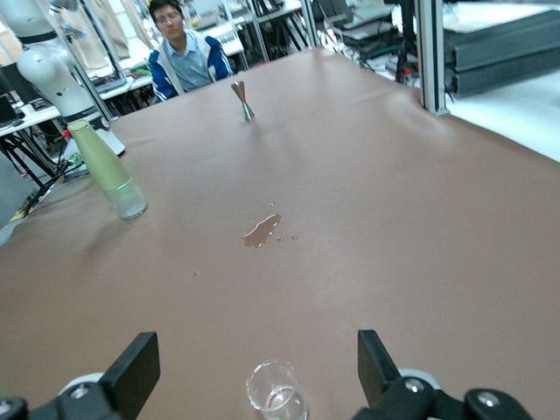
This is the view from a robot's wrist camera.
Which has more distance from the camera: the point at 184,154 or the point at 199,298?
The point at 184,154 is further away.

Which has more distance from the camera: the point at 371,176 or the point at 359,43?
The point at 359,43 is further away.

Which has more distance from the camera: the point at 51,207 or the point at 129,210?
The point at 51,207 is further away.

